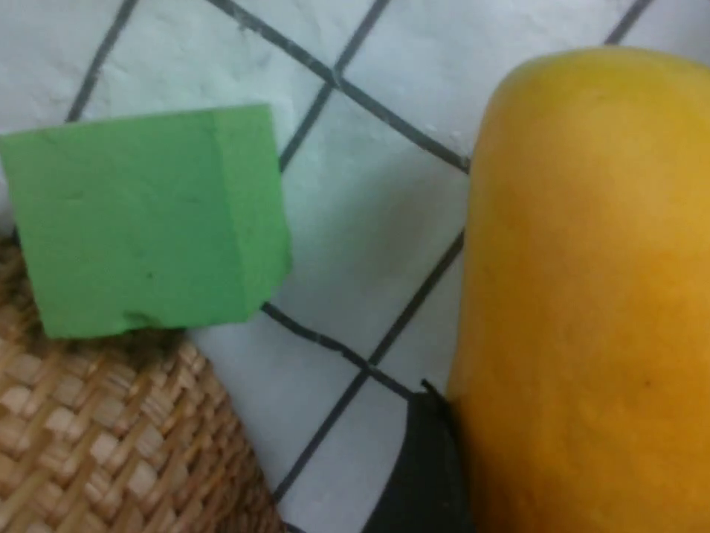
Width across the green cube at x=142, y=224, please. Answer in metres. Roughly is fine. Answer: About 0.03 metres.
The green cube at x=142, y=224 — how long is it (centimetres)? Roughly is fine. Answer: About 5 centimetres.
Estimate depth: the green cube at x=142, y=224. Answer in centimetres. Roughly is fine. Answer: About 10 centimetres.
